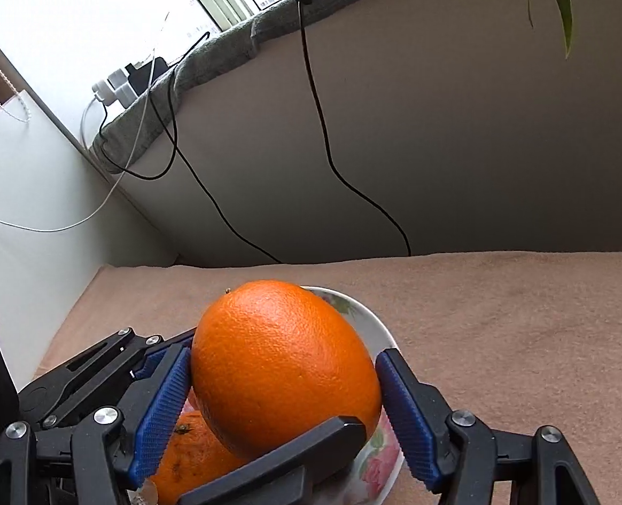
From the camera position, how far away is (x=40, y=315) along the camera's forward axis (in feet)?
1.430

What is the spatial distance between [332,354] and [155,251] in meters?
0.666

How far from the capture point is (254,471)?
6.7 cm

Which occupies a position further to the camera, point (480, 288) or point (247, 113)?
point (247, 113)

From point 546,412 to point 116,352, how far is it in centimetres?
21.8

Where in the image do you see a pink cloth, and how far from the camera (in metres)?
[520,335], 0.156 metres

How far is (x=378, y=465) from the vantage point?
0.125 m

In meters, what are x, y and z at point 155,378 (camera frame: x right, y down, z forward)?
(-0.046, 0.038, 0.086)

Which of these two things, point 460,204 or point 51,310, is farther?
point 51,310

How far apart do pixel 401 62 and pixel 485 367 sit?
24.5 cm

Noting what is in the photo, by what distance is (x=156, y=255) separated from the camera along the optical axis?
2.181 ft

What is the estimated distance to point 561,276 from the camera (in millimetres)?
161

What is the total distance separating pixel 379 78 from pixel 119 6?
761 mm

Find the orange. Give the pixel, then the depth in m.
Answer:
[285,367], 0.089 m

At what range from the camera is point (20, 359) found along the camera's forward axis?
0.388 meters

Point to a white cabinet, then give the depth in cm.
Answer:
(12, 186), 39.4 cm

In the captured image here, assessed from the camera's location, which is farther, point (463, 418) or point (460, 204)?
point (460, 204)

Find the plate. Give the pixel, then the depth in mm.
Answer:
(365,484), 123 mm

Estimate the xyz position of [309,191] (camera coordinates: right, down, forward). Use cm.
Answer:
(-0.2, -7.5, 39.9)

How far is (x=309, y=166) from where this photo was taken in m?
0.370

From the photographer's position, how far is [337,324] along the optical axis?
0.104 m
